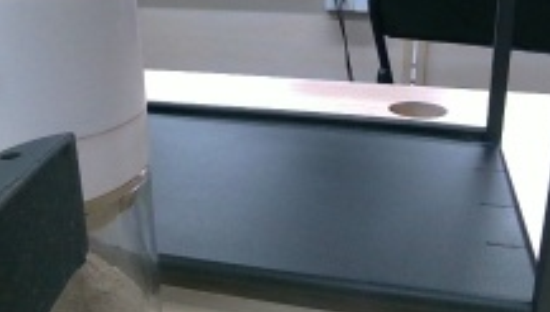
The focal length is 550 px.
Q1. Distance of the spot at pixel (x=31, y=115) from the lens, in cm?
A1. Roughly 11.1 cm.

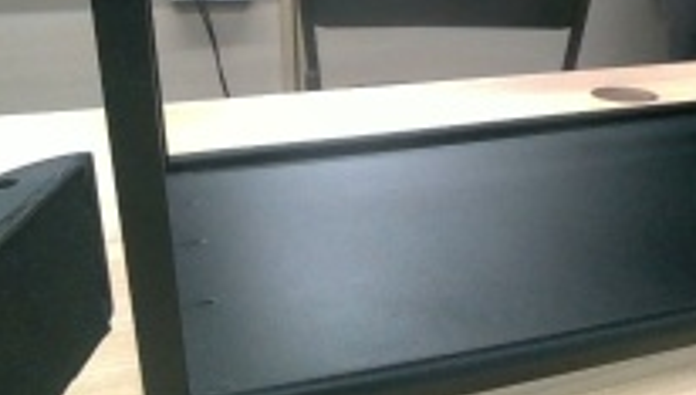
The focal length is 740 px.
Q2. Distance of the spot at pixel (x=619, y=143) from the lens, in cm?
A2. Roughly 36.3 cm.

